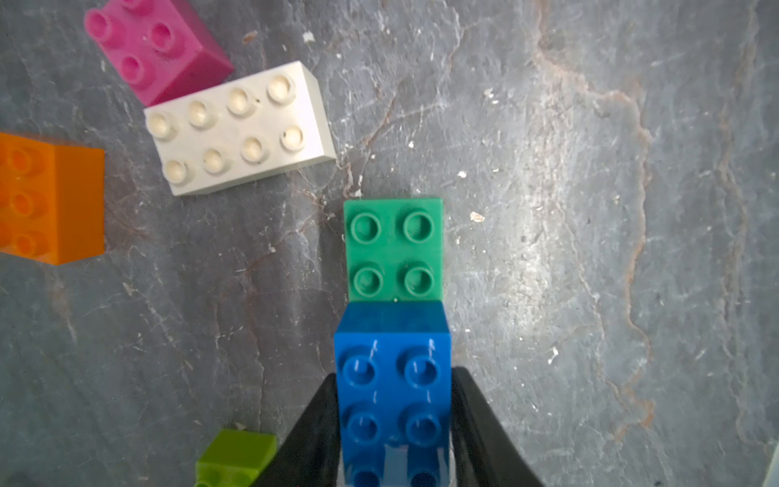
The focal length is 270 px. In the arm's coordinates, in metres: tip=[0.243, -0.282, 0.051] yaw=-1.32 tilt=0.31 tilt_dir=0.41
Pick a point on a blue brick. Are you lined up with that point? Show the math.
Blue brick: pixel (393, 339)
Going straight down, the gripper lands at: (394, 390)
Error right in the picture ≈ 0.001 m
Error up in the picture ≈ 0.027 m
Picture right, in the arm's axes = (cos(yaw), sin(yaw)) = (cos(-1.32), sin(-1.32)) = (0.248, -0.969)
Picture up, in the arm's axes = (-sin(yaw), cos(yaw)) = (0.969, 0.248)
Move = error right · picture right + error up · picture up = 0.001 · (0.248, -0.969) + 0.027 · (0.969, 0.248) = (0.026, 0.006) m
Goal = tip + move = (0.243, -0.282) + (0.026, 0.006) = (0.269, -0.276) m
Distance to move = √(0.026² + 0.006²) = 0.027 m
Lined up (within 0.02 m)? 0.027 ≥ 0.02, so no
